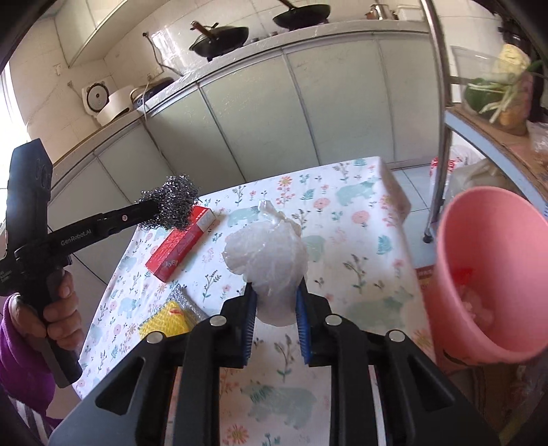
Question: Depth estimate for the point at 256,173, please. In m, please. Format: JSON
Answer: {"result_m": 1.080}

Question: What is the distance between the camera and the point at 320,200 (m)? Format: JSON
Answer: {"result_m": 0.286}

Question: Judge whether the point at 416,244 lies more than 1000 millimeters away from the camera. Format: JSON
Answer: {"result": false}

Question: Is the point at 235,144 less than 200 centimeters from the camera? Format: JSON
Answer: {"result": true}

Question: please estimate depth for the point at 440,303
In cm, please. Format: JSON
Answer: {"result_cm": 15.3}

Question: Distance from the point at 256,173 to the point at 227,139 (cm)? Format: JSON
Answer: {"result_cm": 24.2}

